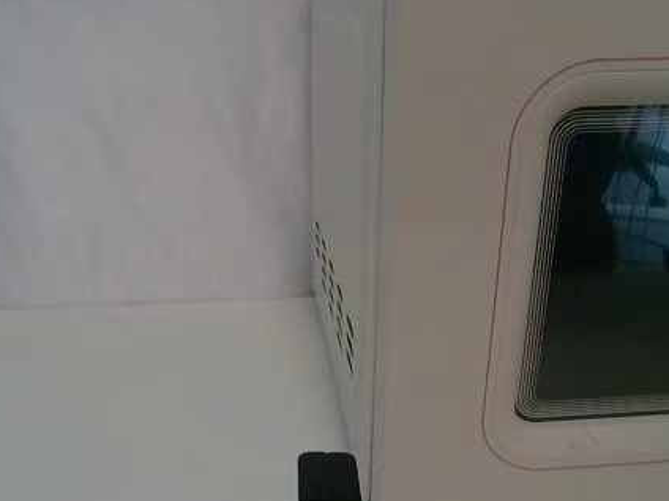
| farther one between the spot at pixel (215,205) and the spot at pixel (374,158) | The spot at pixel (215,205) |
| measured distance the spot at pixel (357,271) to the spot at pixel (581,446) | 11.6 cm |
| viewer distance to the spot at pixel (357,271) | 28.5 cm |
